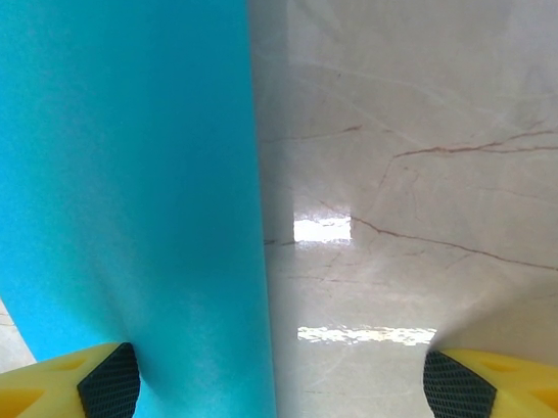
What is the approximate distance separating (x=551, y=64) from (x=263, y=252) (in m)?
0.058

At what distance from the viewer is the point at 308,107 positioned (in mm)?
65

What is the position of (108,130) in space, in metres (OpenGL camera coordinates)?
(-0.031, 0.014, -0.072)

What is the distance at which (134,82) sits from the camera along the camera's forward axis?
2.60 inches

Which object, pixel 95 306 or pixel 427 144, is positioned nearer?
pixel 427 144

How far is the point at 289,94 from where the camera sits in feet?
0.214

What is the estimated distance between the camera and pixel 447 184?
6.6 centimetres

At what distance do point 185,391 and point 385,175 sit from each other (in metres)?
0.072

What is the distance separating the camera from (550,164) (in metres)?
0.061

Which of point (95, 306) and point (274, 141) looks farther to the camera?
point (95, 306)

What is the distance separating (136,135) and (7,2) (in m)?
0.029

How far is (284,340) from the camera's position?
0.096 m

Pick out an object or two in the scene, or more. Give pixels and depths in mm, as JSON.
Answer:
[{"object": "paper", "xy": [110, 169], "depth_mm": 76}]

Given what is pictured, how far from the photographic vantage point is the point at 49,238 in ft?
0.304

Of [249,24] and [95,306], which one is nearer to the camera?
[249,24]

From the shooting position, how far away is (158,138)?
0.070m

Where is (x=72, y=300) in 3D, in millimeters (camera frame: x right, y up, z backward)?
(-53, -24, -102)

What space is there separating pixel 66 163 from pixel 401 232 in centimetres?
6.6
